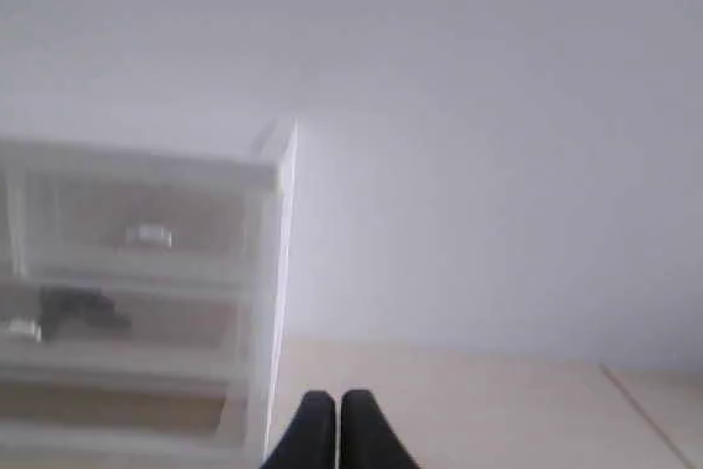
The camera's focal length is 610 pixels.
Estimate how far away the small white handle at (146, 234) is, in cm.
43.8
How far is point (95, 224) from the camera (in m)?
0.435
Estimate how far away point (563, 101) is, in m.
0.613
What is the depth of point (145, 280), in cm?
45.5
